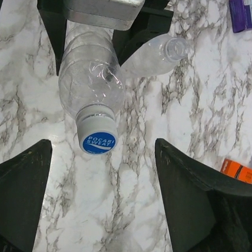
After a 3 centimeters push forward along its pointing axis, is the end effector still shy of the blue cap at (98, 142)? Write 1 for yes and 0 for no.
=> 0
